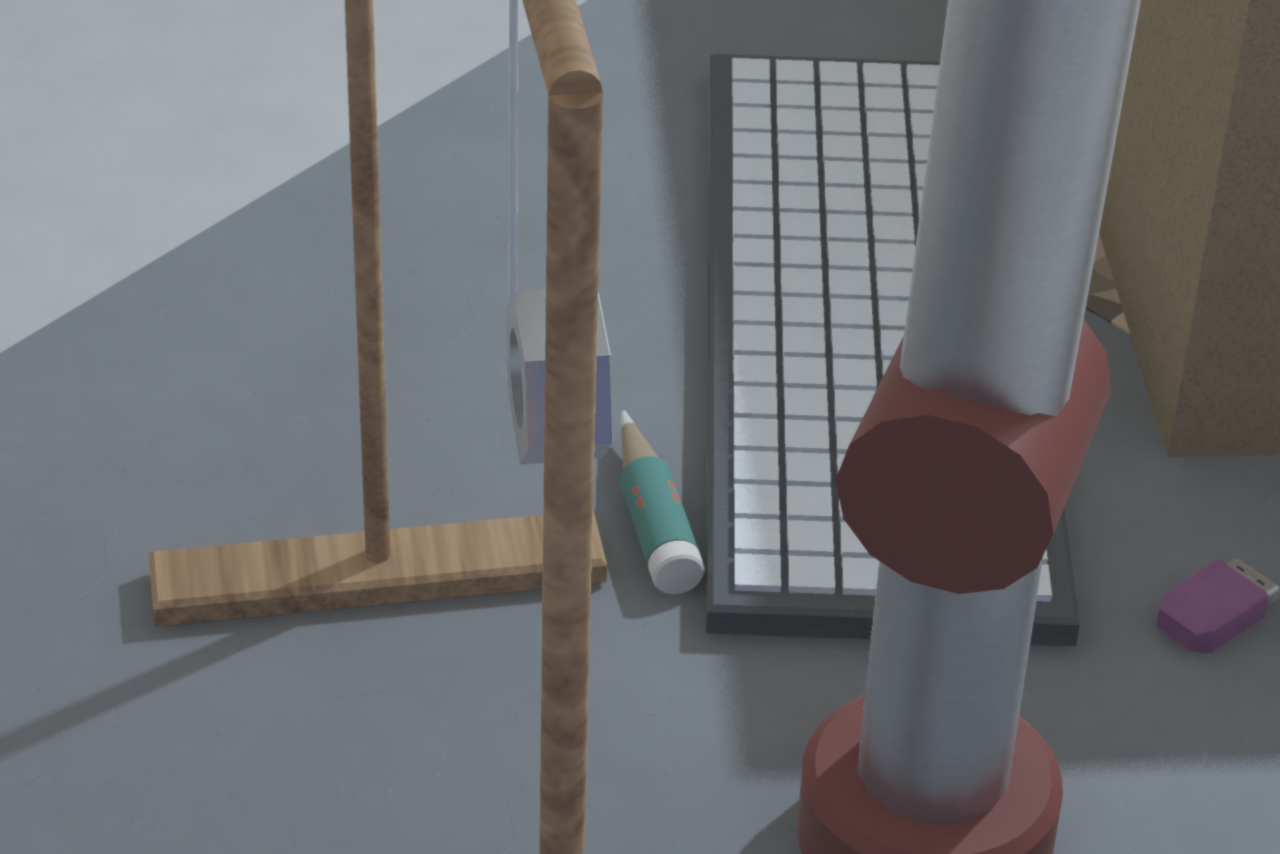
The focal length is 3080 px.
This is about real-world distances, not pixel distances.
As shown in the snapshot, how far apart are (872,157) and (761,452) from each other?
0.200 m

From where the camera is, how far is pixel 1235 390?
1146 millimetres

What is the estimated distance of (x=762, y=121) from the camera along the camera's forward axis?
1301 millimetres

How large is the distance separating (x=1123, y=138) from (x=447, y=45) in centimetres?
131.5

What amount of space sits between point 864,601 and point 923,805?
128mm

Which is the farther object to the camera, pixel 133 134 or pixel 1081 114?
pixel 133 134

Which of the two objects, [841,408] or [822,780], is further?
[841,408]

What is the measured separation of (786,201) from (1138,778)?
32.5 cm

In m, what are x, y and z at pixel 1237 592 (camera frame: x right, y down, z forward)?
(0.211, 0.059, 1.088)

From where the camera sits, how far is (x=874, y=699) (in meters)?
0.954

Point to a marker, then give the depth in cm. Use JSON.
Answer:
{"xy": [658, 514], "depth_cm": 110.2}

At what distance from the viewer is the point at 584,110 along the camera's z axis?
1.627ft

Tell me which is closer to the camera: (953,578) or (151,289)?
(953,578)

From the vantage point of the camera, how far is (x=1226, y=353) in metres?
1.134

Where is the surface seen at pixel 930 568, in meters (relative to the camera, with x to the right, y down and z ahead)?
(0.084, 0.041, 0.888)

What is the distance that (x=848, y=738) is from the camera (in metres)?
0.995

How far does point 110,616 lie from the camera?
108.0 centimetres

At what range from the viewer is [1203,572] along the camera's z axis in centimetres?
109.6
